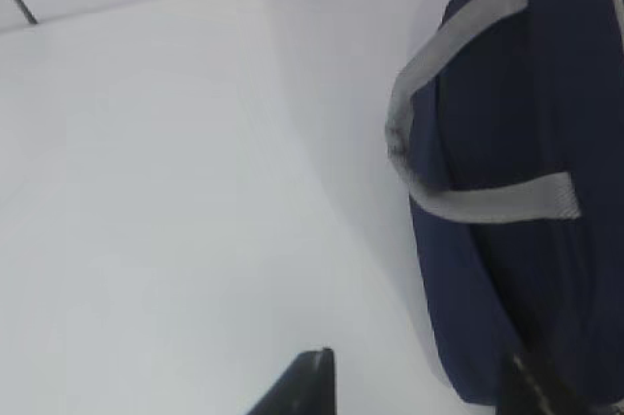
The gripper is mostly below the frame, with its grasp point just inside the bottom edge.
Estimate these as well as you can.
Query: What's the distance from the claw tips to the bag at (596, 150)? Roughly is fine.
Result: approximately 14 cm
